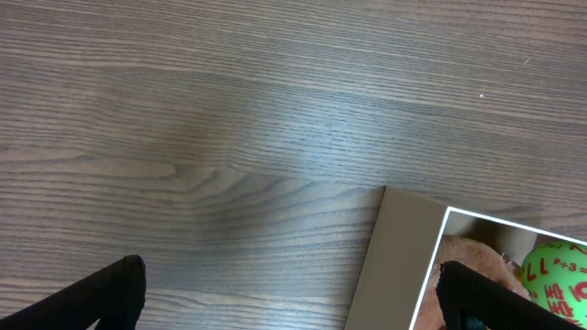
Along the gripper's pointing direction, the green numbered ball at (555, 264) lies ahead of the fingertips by 4.0 inches.
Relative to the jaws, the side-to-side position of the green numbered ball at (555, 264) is 8.0 inches to the right.
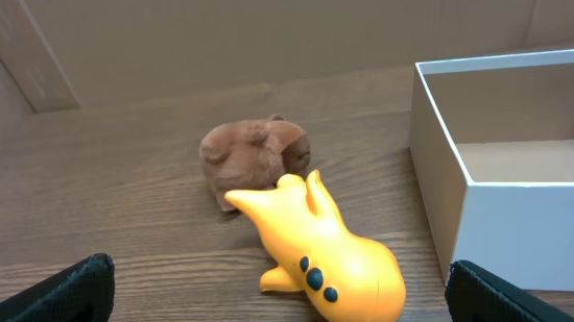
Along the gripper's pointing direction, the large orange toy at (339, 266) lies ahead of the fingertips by 3.2 inches.
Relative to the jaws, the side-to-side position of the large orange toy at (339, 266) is 1.3 inches to the right.
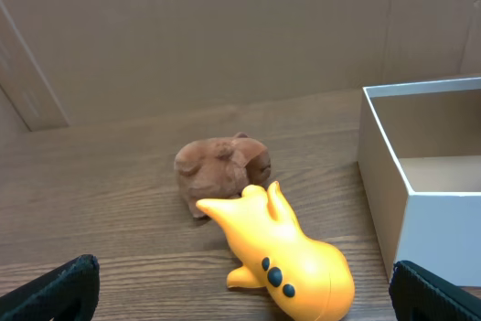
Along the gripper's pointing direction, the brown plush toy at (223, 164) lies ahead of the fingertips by 8.8 inches.
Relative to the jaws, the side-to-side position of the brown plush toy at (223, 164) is 1.0 inches to the left.
